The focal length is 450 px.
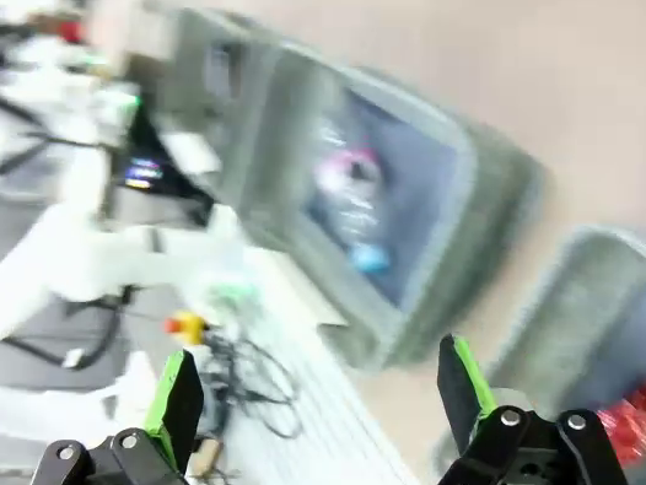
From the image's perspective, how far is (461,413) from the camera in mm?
120

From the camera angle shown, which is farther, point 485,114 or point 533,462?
point 485,114

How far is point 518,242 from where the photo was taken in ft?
1.198

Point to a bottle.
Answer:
(351,183)

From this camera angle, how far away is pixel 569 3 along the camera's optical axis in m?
0.316

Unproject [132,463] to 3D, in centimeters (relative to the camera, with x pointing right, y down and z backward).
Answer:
(-4.2, 4.9, -8.5)

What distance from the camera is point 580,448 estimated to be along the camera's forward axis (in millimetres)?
80

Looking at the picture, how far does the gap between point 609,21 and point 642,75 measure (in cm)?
5.7

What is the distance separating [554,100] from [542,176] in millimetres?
68

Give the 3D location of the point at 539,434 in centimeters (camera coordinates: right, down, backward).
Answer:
(5.2, 4.4, -9.1)

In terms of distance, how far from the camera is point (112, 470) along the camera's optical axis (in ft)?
0.283

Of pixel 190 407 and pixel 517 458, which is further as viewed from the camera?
pixel 190 407

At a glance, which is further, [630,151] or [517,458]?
[630,151]

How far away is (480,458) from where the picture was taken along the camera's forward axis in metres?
0.082

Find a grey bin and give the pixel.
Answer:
(279, 109)

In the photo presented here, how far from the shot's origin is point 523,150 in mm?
366

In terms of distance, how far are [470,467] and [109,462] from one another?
0.082 m

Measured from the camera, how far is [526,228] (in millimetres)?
360

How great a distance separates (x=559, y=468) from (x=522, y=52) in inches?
15.10
